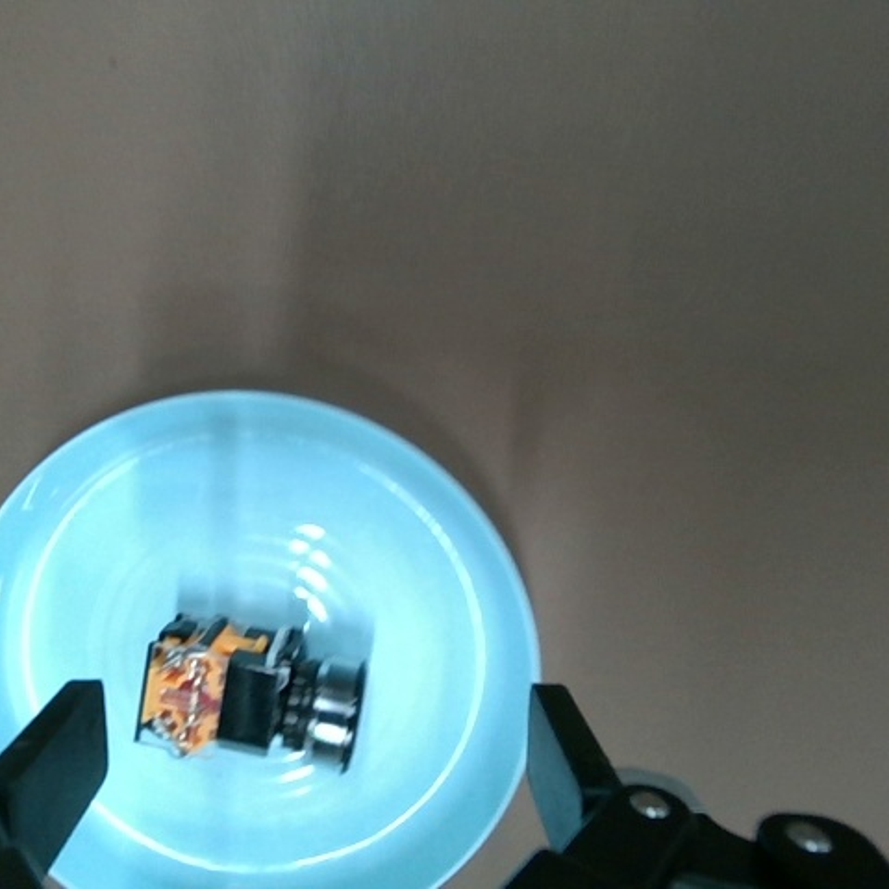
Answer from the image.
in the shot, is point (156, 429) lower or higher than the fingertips In the shot, point (156, 429) appears higher than the fingertips.
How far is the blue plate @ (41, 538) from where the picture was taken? The image puts the blue plate @ (41, 538) at a depth of 22.9 cm.
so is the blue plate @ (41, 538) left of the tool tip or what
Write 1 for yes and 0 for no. 1
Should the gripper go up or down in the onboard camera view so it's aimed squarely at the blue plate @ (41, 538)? Per the wrist feed, pointing the jaws at the blue plate @ (41, 538) needs a move up.
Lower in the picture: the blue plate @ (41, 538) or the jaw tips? In the picture, the jaw tips appear lower than the blue plate @ (41, 538).
